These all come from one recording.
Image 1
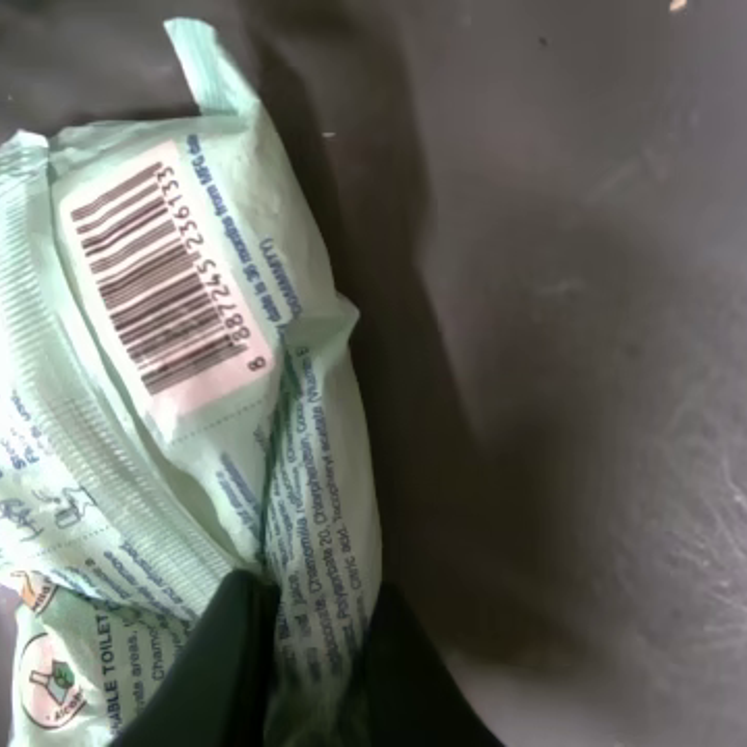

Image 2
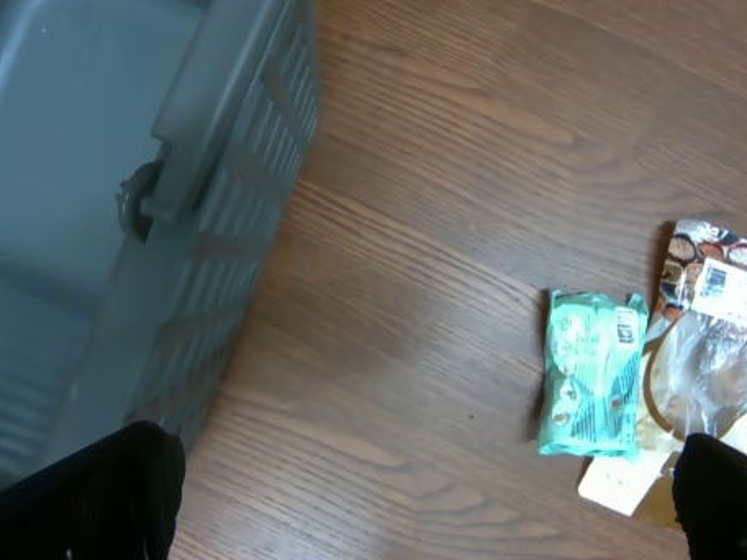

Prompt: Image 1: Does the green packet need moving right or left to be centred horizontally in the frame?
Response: right

